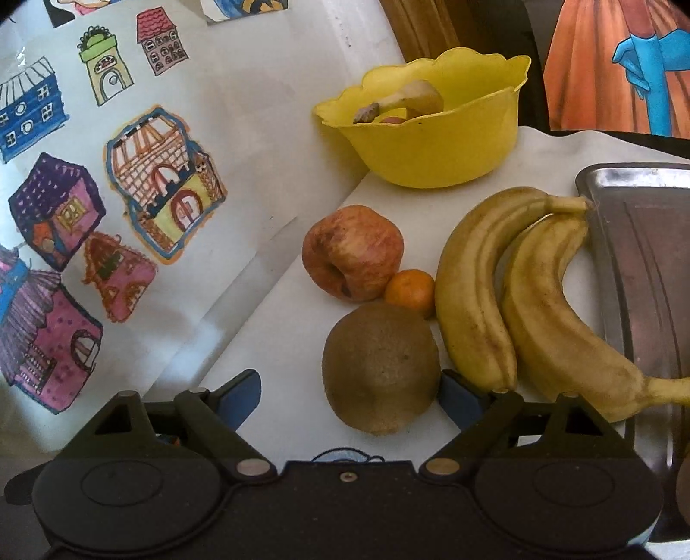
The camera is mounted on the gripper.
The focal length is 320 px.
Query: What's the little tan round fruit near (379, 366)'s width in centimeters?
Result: 5 cm.
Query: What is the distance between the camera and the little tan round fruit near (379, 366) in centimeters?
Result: 12 cm.
